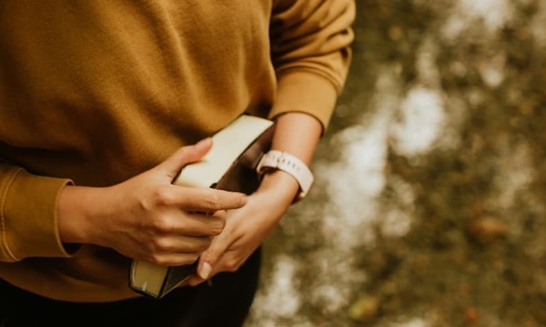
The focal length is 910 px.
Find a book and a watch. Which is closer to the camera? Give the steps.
Book: at (213, 174), depth ~ 85.4 cm
Watch: at (288, 168), depth ~ 96.5 cm
Depths: 85.4 < 96.5
Closer to the camera: book
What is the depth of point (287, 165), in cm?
96.5
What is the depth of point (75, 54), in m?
0.752
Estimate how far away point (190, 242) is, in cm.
82.9
